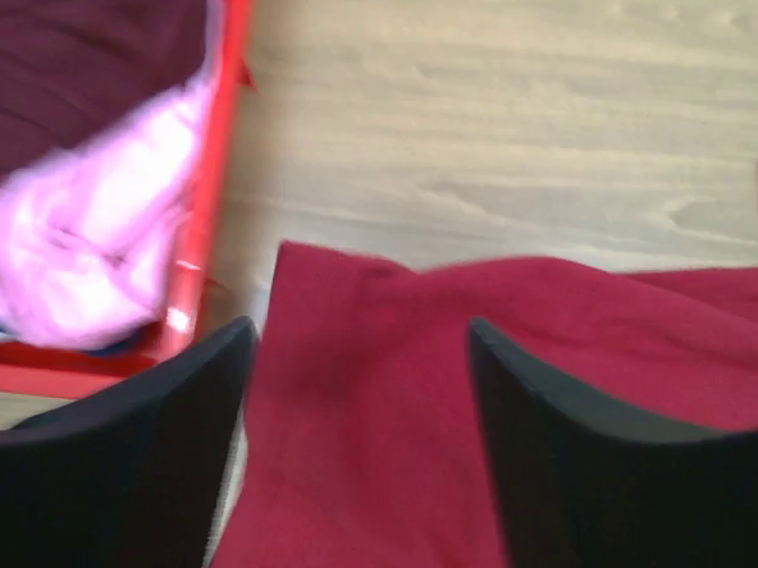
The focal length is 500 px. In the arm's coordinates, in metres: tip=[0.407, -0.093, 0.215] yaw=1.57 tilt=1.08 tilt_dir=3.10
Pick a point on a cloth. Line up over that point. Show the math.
Cloth: pixel (365, 477)
Where the gripper would land: (351, 352)
Error right in the picture ≈ 0.009 m
Error up in the picture ≈ -0.081 m
Picture right, in the arm's axes = (cos(yaw), sin(yaw)) = (cos(1.57), sin(1.57)) = (0.001, 1.000)
Picture up, in the arm's axes = (-sin(yaw), cos(yaw)) = (-1.000, 0.001)
Move = error right * picture right + error up * picture up = 0.009 * (0.001, 1.000) + (-0.081) * (-1.000, 0.001) = (0.081, 0.009) m
Target = tip + move = (0.407, -0.093) + (0.081, 0.009) = (0.488, -0.084) m
Distance to move = sqrt(0.081^2 + 0.009^2) = 0.081 m
Lined up already (within 0.02 m)? 0.081 >= 0.02, so no
